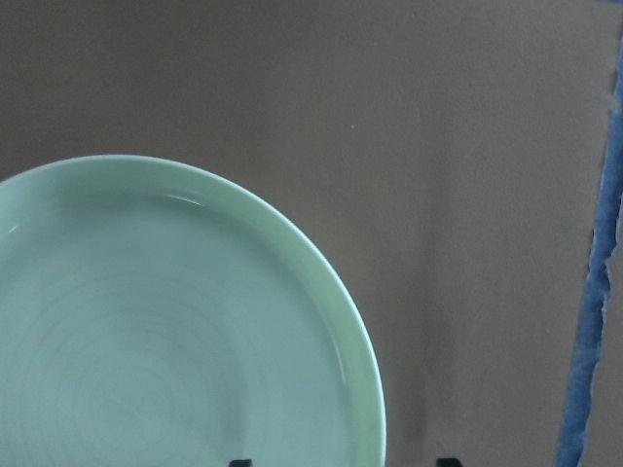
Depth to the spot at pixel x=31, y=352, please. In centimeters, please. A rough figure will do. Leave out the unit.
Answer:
17
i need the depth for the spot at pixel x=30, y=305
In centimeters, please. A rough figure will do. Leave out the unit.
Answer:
17
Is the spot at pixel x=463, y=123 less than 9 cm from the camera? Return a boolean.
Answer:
false
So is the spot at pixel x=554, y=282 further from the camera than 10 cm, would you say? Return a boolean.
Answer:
true
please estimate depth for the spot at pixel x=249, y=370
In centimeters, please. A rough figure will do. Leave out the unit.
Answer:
17
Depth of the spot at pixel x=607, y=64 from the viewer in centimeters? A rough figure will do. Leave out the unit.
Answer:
17
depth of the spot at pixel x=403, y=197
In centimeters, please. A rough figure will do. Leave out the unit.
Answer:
18
